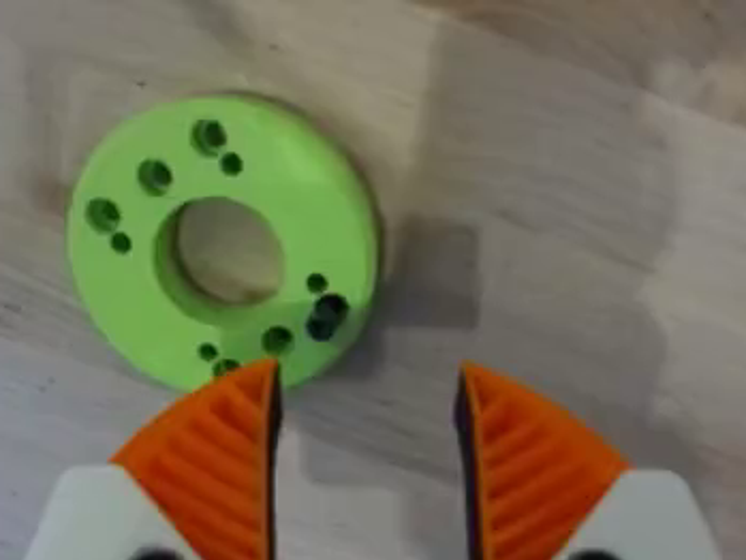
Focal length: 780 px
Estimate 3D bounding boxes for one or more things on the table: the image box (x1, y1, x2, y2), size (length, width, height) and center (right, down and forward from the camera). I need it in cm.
- green plastic ring: [66, 96, 378, 391], [8.9, 8.3, 2.5], [-4.4, -1.1, 23.8] cm

